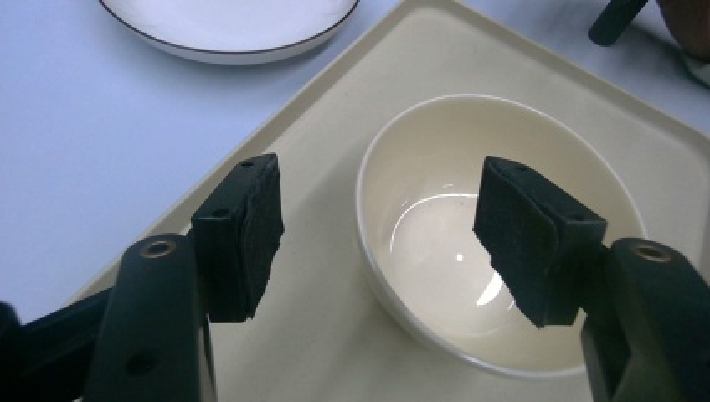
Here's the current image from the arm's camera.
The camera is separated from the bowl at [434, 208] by 8.6 inches.
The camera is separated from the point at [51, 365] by 2.4 inches.
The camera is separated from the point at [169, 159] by 8.3 inches.
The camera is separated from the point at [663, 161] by 10.3 inches.
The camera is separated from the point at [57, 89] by 8.8 inches.
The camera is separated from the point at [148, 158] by 8.3 inches.
